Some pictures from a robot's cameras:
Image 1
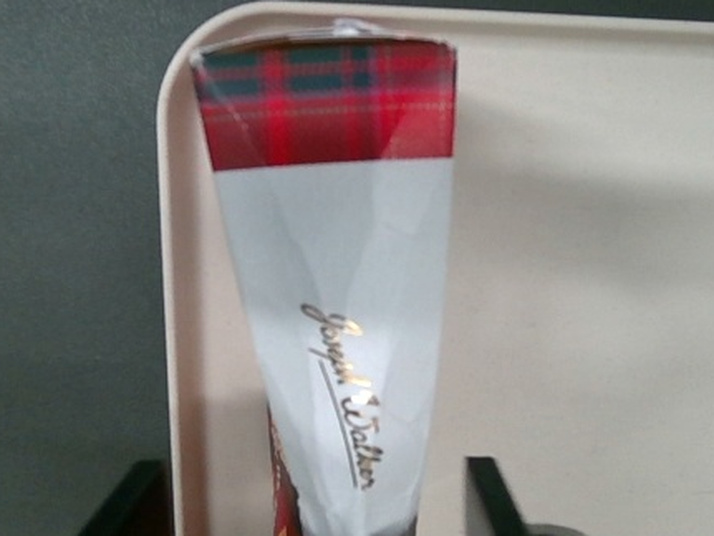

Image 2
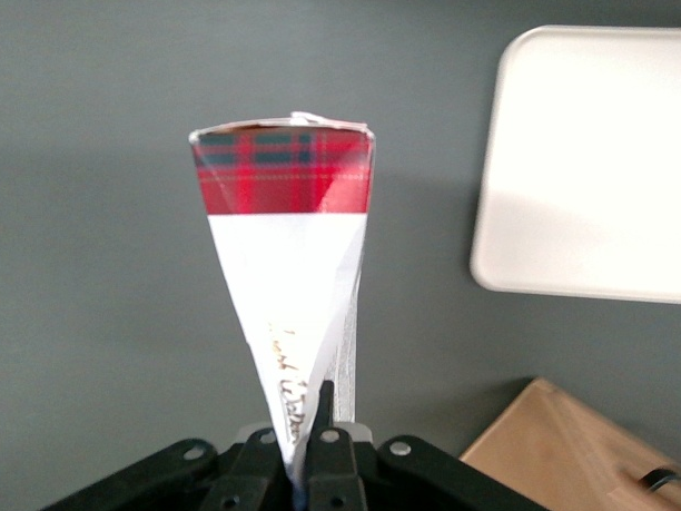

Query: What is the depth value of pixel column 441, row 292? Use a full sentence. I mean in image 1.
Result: Along the camera's viewing axis, pixel column 441, row 292 is 99 mm out.
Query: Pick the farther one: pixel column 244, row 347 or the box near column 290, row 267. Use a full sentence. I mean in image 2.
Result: Depth comparison of pixel column 244, row 347 and the box near column 290, row 267: the farther is pixel column 244, row 347.
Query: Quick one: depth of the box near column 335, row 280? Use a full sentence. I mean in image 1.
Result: Relative to the camera, the box near column 335, row 280 sits at a depth of 96 mm.
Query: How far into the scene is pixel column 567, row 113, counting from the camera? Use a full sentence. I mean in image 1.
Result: Pixel column 567, row 113 lies at roughly 201 mm from the camera.
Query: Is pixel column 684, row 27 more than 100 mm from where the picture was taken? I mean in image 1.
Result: yes
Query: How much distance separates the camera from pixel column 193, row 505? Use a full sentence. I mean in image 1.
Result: Relative to the camera, pixel column 193, row 505 sits at a depth of 223 mm.
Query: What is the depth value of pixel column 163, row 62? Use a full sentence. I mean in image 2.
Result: The range from the camera to pixel column 163, row 62 is 450 mm.
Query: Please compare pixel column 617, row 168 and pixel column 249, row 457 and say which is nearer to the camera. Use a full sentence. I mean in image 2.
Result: Of pixel column 617, row 168 and pixel column 249, row 457, nearest the camera position is pixel column 249, row 457.
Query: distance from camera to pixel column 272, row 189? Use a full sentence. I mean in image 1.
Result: From where the picture was taken, pixel column 272, row 189 is about 94 mm away.
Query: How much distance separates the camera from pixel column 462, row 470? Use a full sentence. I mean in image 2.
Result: From where the picture was taken, pixel column 462, row 470 is about 101 mm away.
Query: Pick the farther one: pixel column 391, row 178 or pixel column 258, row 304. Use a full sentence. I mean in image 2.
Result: Depth comparison of pixel column 391, row 178 and pixel column 258, row 304: the farther is pixel column 391, row 178.
